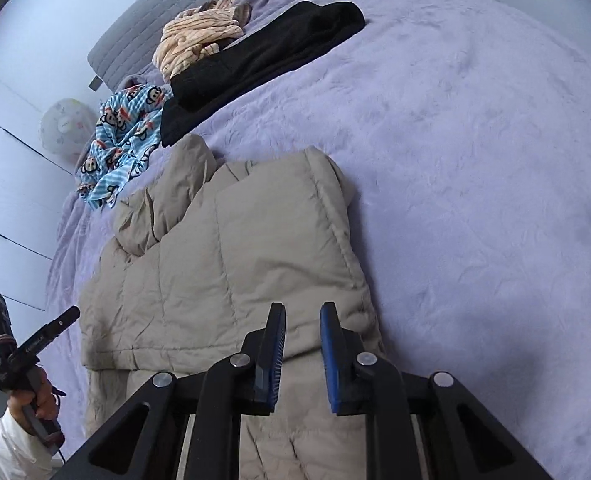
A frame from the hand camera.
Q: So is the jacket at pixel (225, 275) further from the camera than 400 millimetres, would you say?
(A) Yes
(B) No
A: (B) No
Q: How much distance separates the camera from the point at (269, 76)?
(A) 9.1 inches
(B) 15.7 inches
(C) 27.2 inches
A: (B) 15.7 inches
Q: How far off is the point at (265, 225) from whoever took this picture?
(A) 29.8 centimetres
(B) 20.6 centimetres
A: (B) 20.6 centimetres
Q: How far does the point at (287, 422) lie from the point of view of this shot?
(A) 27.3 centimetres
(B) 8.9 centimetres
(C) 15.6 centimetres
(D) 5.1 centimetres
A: (C) 15.6 centimetres
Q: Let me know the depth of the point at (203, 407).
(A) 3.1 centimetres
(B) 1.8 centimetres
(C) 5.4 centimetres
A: (C) 5.4 centimetres
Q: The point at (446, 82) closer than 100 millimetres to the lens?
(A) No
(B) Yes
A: (A) No
